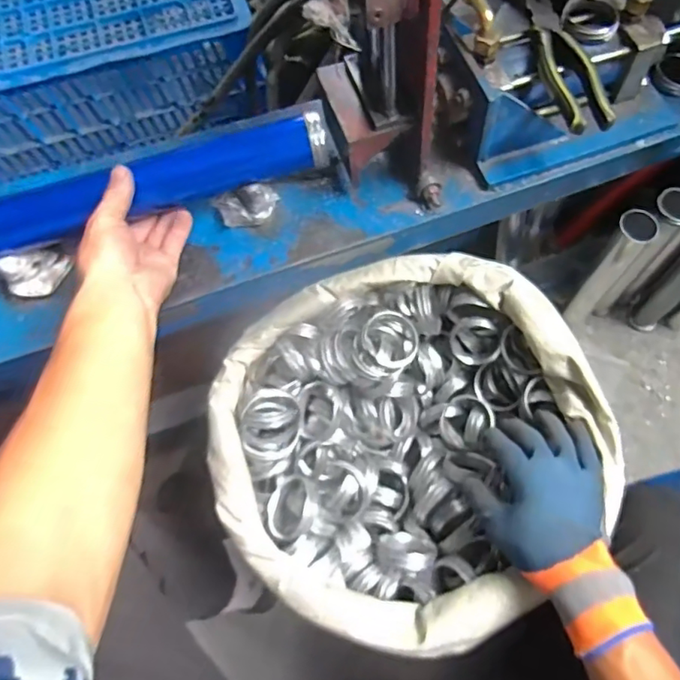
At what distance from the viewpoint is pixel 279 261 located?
54.7cm

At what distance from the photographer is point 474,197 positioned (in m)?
0.55

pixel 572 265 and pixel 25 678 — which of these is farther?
pixel 572 265

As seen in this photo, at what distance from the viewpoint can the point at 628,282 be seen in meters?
0.87

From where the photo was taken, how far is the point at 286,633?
0.94 metres

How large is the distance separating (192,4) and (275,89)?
9.09 inches

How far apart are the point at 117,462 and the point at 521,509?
301 millimetres

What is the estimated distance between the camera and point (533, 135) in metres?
0.54

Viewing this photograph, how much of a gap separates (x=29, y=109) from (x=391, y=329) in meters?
0.68

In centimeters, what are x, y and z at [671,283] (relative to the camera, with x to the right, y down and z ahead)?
(54.9, -9.4, 81.5)

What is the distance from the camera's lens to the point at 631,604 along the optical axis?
40.3cm

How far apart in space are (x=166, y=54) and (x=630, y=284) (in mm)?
847

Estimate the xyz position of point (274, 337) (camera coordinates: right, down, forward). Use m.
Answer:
(-0.062, -0.007, 0.574)

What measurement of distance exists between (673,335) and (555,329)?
1.904 feet

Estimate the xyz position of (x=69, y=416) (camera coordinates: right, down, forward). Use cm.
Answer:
(-16.5, 4.3, 38.3)

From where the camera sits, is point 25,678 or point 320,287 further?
point 320,287

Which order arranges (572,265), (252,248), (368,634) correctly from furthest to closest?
(572,265), (252,248), (368,634)

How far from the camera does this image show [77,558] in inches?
13.63

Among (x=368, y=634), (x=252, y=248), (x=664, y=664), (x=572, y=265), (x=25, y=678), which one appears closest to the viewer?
(x=25, y=678)

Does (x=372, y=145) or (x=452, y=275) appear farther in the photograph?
(x=452, y=275)

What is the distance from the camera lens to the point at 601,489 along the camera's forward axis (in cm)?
46.2

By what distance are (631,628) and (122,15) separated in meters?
0.98

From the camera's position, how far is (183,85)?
2.927 ft
